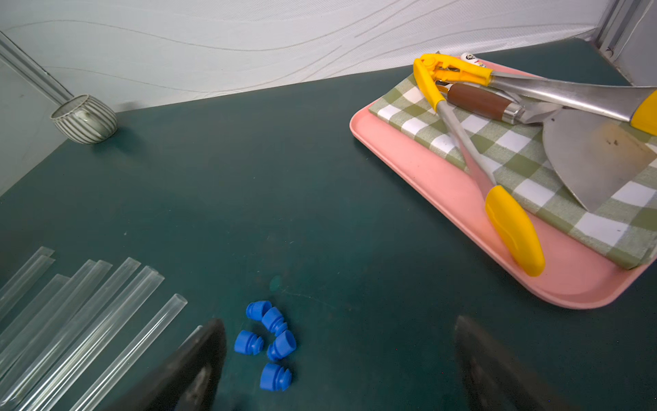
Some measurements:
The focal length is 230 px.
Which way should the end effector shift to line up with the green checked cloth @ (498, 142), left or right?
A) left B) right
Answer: B) right
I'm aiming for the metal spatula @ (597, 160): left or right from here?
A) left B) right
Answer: B) right
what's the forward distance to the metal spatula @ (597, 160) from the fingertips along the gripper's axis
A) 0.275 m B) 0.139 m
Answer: B) 0.139 m
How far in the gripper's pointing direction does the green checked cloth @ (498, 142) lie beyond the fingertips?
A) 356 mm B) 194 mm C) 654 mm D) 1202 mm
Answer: B) 194 mm
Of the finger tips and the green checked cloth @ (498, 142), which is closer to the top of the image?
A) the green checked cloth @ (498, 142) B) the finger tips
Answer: A) the green checked cloth @ (498, 142)
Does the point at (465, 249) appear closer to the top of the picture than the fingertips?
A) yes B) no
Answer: A) yes
